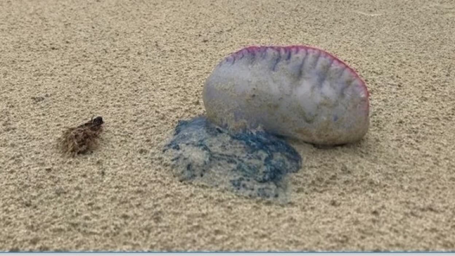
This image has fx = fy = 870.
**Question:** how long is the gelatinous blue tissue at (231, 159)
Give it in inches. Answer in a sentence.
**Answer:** The overall length of the gelatinous blue tissue at (231, 159) works out to 3.0in.

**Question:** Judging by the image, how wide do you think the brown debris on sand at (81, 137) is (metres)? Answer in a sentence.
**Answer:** The true width of the brown debris on sand at (81, 137) is 0.017m.

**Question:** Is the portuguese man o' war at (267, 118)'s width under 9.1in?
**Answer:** yes

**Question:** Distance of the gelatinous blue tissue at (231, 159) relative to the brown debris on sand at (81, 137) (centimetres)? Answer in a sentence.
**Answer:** The direct distance between the brown debris on sand at (81, 137) and the gelatinous blue tissue at (231, 159) works out to 10.0cm.

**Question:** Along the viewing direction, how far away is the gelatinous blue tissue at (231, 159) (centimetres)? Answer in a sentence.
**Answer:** The gelatinous blue tissue at (231, 159) lies at roughly 50.1cm from the camera.

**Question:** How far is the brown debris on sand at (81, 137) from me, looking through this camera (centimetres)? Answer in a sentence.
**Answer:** Measured from the camera, the brown debris on sand at (81, 137) is 53.6cm away.

